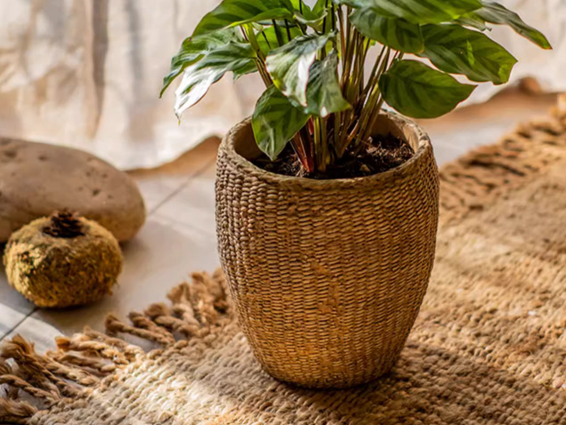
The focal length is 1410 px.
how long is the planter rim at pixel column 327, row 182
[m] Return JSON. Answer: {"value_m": 0.18}
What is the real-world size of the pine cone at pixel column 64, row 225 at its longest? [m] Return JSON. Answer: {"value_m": 0.04}
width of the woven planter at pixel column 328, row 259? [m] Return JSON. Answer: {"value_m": 0.19}
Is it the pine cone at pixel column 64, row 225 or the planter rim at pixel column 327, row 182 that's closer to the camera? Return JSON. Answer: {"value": "planter rim"}
